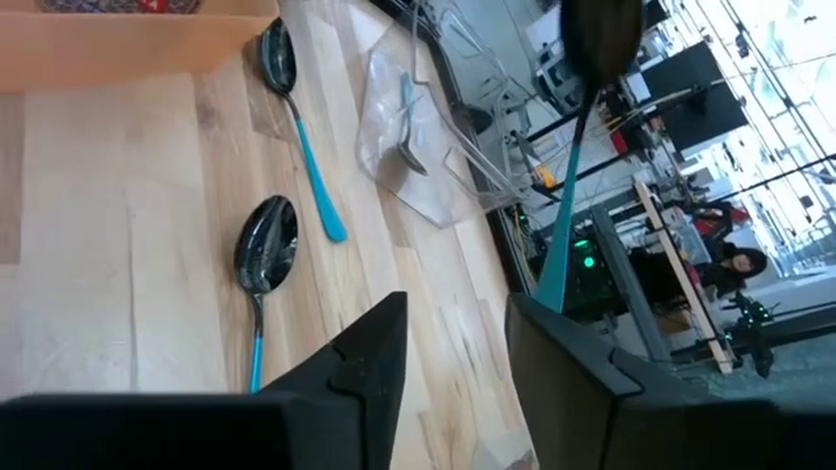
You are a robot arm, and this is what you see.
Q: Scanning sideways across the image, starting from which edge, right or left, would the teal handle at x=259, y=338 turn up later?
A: Right.
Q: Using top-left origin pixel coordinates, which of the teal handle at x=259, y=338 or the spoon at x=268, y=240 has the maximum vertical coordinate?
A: The teal handle.
